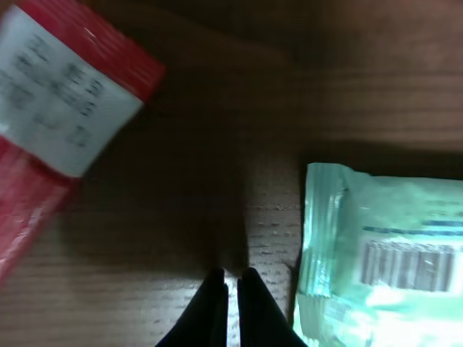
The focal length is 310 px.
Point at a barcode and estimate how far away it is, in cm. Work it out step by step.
Location: (402, 265)
Edges: (361, 264), (456, 269)
Size in the image = √((456 − 361)² + (269 − 264)²) = 95 px
True size ≈ 2.5 cm
Distance from the camera = focal length × true size / size in the image = 310 × 2.5 / 95 = 8.2 cm
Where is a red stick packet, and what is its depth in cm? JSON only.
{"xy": [66, 78], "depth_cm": 6.9}
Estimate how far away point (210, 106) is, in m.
0.084
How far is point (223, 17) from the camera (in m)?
0.078
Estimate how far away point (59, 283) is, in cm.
9.3
